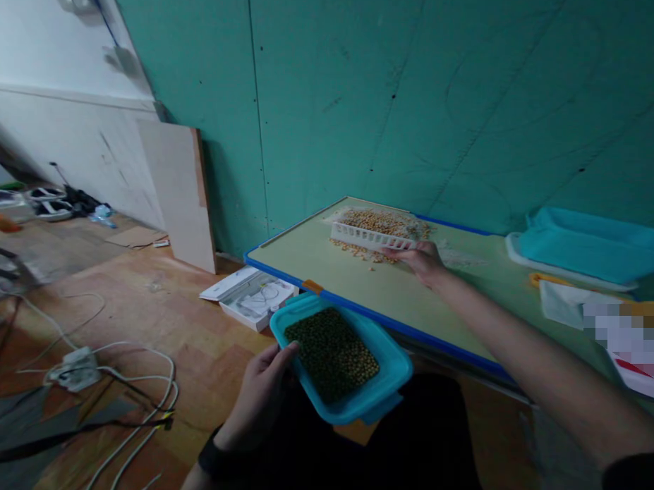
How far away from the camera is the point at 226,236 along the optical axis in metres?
1.303

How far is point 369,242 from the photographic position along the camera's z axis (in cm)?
39.6

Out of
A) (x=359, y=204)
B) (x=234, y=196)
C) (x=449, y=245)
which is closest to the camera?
(x=449, y=245)

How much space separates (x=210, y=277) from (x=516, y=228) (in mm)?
1416

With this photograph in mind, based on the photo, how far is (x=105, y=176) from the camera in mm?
1468

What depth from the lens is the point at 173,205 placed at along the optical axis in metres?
1.069

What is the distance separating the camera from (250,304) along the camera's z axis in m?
1.061

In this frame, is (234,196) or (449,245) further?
(234,196)

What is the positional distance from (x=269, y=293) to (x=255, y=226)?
450 mm

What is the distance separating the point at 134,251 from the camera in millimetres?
1410

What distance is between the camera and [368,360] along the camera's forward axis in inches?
15.35

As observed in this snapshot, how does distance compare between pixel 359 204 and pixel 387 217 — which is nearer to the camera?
pixel 387 217

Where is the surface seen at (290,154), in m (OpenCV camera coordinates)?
(-0.121, -0.392, 0.704)

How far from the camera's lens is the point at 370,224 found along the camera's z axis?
0.539 m

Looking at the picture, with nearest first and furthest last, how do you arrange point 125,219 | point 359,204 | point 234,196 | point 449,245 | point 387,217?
point 449,245 < point 387,217 < point 359,204 < point 234,196 < point 125,219

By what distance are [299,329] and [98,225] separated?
224.3cm

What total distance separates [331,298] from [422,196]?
1.538 ft

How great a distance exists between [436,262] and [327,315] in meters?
0.242

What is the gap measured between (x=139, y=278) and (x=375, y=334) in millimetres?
1447

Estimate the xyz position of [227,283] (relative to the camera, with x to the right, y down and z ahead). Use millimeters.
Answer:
(-533, 270, 1163)

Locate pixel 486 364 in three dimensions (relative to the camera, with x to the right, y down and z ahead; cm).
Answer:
(19.5, 19.3, 28.0)

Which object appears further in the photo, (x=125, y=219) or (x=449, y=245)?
(x=125, y=219)

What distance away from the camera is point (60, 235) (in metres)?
1.573
